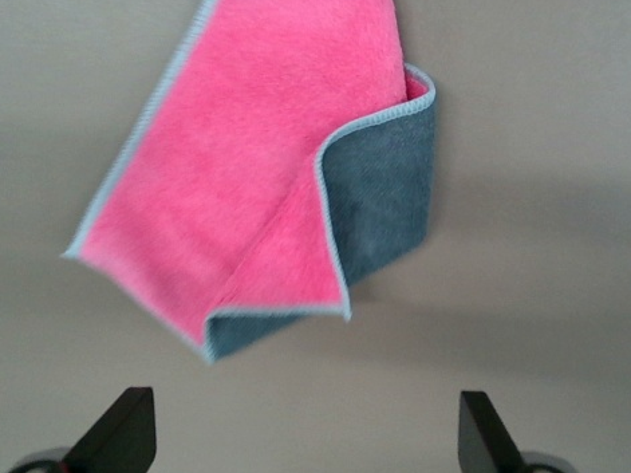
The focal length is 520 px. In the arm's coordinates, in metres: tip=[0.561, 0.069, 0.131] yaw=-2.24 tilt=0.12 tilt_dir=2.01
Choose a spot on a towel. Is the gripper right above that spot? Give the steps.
Towel: pixel (267, 182)
Where the gripper would land: (333, 283)
Error right in the image ≈ -0.036 m
Error up in the image ≈ 0.049 m
Image right, in the arm's axes = (cos(yaw), sin(yaw)) = (cos(-2.24), sin(-2.24)) = (-0.620, -0.784)
Image up, in the arm's axes = (-sin(yaw), cos(yaw)) = (0.784, -0.620)
Move = error right × image right + error up × image up = -0.036 × (-0.620, -0.784) + 0.049 × (0.784, -0.620) = (0.061, -0.002) m
Goal = tip + move = (0.561, 0.069) + (0.061, -0.002) = (0.622, 0.067) m
Distance to move = √(0.061² + (-0.002)²) = 0.061 m
Lined up (within 0.02 m)? 0.061 ≥ 0.02, so no
